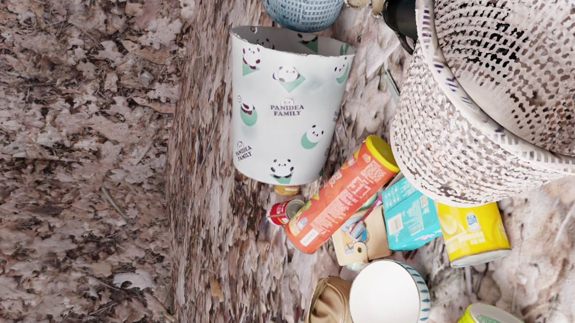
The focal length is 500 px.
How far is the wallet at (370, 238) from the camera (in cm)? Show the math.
Edge pixels: (333, 245), (386, 232)
Physical size across the line of sight ~ 8.9 cm
Apparent size = sqrt((386 - 333)**2 + (245 - 232)**2) = 55 px
Distance from the camera = focal length * physical size / apparent size = 500 * 8.9 / 55 = 80.9 cm
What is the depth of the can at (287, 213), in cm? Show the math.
Edge pixels: (297, 199), (273, 224)
Physical size across the line of sight ~ 7.8 cm
Apparent size = sqrt((297 - 273)**2 + (224 - 199)**2) = 35 px
Distance from the camera = focal length * physical size / apparent size = 500 * 7.8 / 35 = 111.4 cm
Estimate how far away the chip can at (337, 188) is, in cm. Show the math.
Edge pixels: (292, 244), (390, 146)
Physical size across the line of sight ~ 22.1 cm
Apparent size = sqrt((390 - 292)**2 + (244 - 146)**2) = 139 px
Distance from the camera = focal length * physical size / apparent size = 500 * 22.1 / 139 = 79.5 cm
